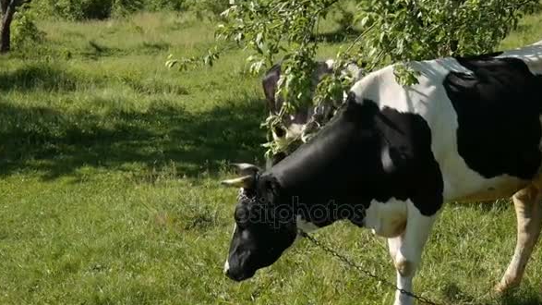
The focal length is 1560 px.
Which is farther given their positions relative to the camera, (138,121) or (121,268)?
(138,121)

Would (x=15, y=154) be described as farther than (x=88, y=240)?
Yes

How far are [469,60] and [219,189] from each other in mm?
8722

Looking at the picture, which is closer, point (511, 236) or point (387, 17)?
point (387, 17)

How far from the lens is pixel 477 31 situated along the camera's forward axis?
1071 cm

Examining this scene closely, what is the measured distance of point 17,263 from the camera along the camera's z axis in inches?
551

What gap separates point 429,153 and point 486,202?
18.4 ft

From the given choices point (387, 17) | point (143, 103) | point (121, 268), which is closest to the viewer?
point (387, 17)

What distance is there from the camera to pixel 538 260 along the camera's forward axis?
37.8 feet

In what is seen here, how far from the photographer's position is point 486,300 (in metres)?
10.4

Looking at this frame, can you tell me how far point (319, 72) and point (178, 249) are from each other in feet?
14.9

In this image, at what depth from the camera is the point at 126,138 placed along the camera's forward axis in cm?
2543

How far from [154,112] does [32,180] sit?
6672mm

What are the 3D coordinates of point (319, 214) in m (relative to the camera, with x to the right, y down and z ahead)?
(0.30, 0.38, 9.45)

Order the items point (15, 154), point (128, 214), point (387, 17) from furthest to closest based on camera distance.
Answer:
point (15, 154), point (128, 214), point (387, 17)

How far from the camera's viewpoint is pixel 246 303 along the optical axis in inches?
444

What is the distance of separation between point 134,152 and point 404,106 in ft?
48.6

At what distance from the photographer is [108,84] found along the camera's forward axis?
108ft

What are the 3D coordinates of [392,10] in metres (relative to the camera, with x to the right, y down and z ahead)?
(0.71, -0.83, 9.14)

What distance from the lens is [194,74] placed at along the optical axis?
34.8m

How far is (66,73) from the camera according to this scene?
3379cm

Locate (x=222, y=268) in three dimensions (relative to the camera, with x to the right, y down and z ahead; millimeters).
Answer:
(-385, 929, 12499)

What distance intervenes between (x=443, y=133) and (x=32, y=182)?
13.0 meters
